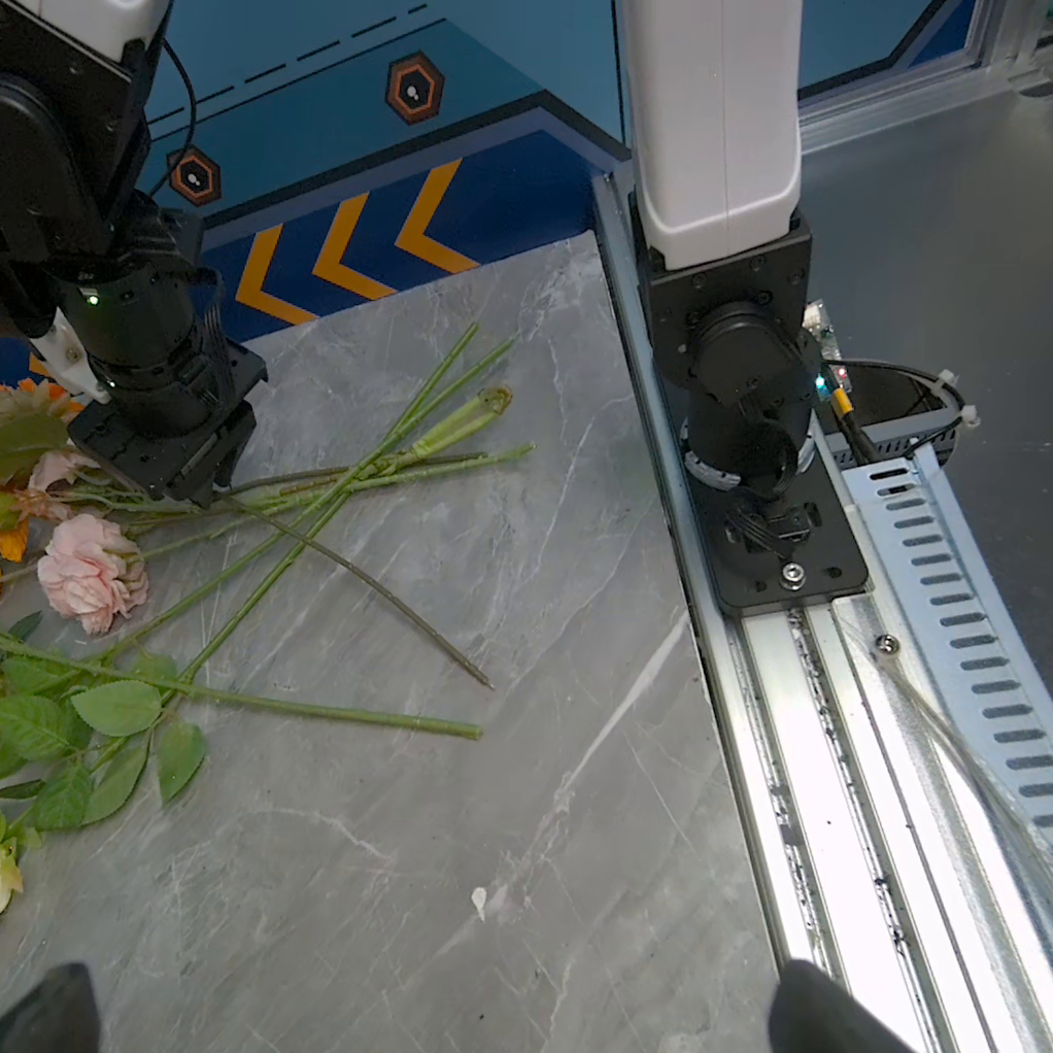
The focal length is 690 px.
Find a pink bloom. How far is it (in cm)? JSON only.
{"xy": [93, 564], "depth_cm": 47.0}
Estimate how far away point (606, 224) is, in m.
0.553
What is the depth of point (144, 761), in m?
0.419
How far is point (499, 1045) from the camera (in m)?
0.297
